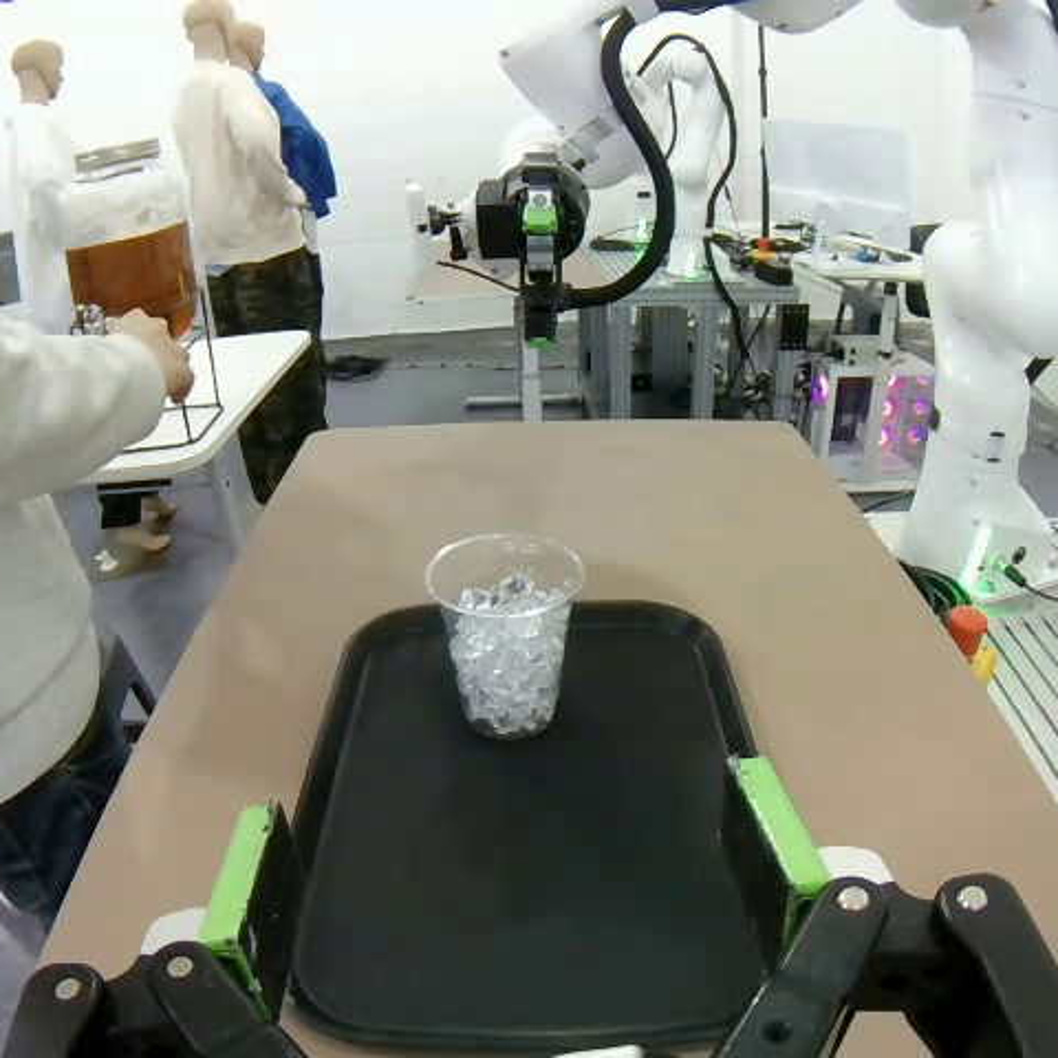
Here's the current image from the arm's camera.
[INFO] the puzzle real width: puzzle not visible
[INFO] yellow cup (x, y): not in the image
